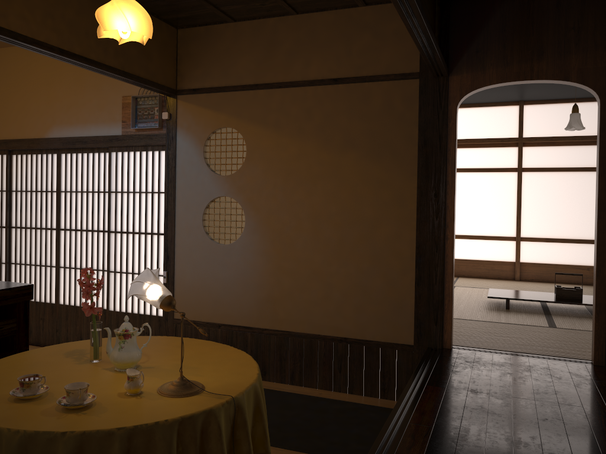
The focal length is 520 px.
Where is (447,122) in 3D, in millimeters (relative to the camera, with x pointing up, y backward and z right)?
(659, -3846, 1057)

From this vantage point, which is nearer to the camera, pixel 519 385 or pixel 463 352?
pixel 519 385

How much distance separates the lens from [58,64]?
519 cm

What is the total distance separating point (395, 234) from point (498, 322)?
1.58m

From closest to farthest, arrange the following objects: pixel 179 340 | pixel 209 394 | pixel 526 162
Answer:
1. pixel 209 394
2. pixel 179 340
3. pixel 526 162

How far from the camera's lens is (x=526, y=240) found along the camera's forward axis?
755 centimetres

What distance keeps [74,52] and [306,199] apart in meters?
1.99

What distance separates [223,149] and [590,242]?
17.1ft

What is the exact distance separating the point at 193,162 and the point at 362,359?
2.21 meters

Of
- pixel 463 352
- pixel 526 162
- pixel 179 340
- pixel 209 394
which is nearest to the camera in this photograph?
pixel 209 394

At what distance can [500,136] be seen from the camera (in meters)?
11.7

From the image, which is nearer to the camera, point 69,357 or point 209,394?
point 209,394

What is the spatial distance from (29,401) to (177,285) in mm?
2656

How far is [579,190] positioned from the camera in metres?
11.1

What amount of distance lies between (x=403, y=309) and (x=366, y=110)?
1.56 m

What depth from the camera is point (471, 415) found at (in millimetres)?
2626

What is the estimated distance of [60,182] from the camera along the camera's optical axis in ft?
17.2

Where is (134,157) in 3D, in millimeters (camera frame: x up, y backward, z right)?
(506, -4886, -1568)

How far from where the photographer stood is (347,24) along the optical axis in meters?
4.12

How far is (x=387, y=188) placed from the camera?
4014mm

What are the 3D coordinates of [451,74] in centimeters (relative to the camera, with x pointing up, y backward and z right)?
(101, -384, 109)

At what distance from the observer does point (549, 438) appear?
2.38m
